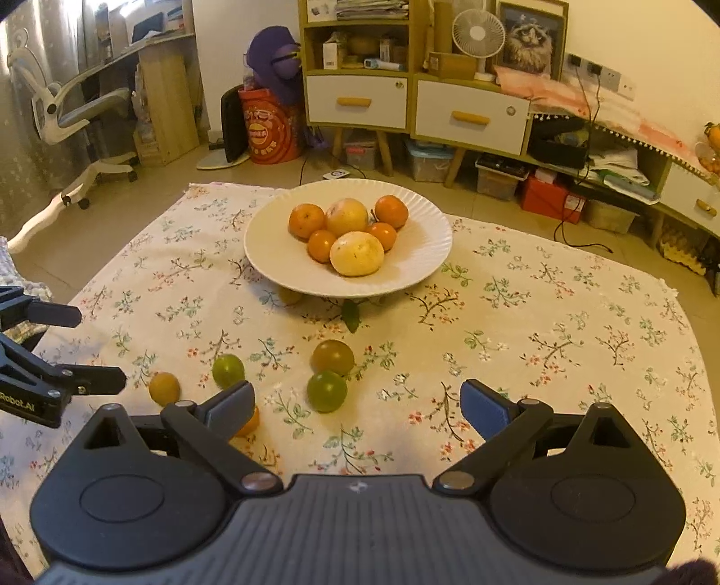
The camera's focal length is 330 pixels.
camera-to-spot at <339, 459> distance	0.206 m.
camera-to-spot at <92, 261> distance	0.938 m.
the spot at <297, 73> camera range	1.002 m.
direct distance the spot at <390, 247>–the spot at <360, 276>	0.053 m.
camera-nearest of the spot at <466, 255> and the spot at <634, 408>	The spot at <634, 408>.
3D distance between the spot at <297, 73> and the spot at <92, 261>	1.025 m.
